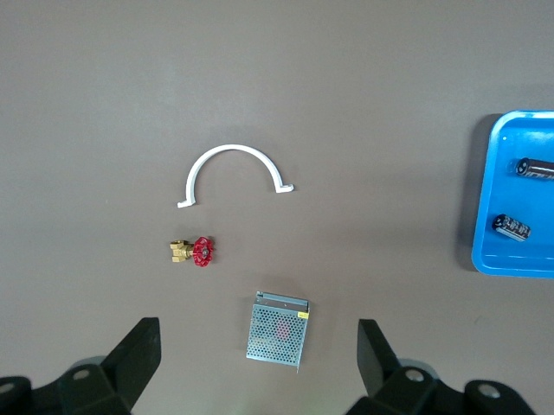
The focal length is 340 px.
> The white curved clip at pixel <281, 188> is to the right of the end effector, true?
Yes.
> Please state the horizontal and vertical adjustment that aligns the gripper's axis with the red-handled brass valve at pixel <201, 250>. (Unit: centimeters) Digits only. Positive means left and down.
(12, 4)
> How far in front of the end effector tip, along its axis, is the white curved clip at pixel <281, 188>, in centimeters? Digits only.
40
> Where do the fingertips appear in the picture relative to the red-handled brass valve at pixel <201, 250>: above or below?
Below.
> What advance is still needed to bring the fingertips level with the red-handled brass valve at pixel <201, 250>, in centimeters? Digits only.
40
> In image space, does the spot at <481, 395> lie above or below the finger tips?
Below.
